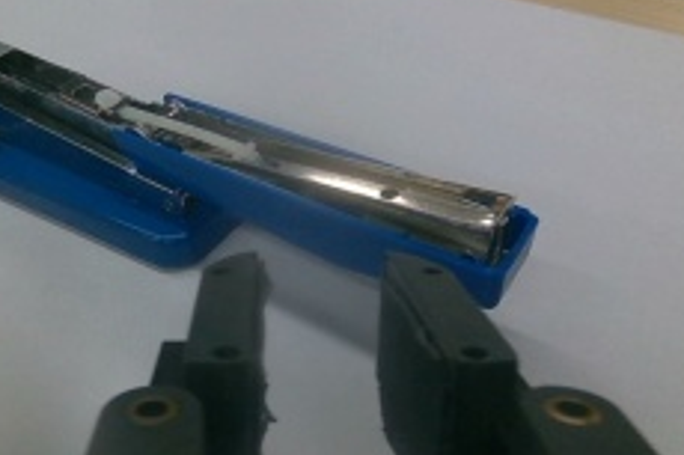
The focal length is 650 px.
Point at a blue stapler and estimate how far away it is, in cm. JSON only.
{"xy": [147, 170], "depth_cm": 18.5}
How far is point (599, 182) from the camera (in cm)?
20.5
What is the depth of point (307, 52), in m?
0.276
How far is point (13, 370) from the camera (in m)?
0.165
